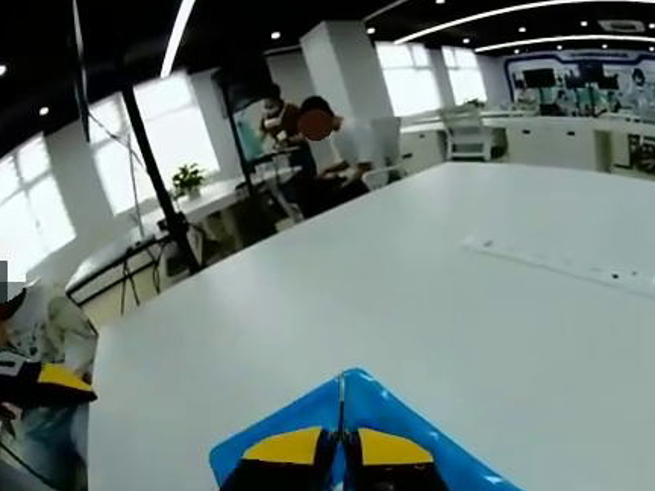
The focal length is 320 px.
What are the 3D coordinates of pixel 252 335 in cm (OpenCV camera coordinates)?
(-9.5, 11.2, 38.6)

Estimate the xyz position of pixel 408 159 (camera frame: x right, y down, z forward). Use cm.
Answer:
(83.2, -89.9, 318.6)

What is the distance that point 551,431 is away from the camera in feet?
0.511

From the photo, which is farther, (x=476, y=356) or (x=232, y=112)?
(x=232, y=112)

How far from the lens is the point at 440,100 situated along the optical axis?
529.7 cm

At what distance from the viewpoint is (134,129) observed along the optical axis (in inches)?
27.99

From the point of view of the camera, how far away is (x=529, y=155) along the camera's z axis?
6.758 feet

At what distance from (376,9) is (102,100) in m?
3.794

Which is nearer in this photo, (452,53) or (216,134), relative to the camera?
(216,134)

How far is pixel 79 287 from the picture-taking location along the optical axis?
1.878ft

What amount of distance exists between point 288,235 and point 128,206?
3888mm

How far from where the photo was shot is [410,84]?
4.957 meters

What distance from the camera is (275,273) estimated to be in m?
0.551

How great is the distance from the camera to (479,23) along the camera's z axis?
3.975 metres

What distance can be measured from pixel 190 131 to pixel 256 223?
2.340 metres

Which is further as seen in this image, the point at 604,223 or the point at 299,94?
the point at 299,94

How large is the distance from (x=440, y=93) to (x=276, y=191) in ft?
15.368
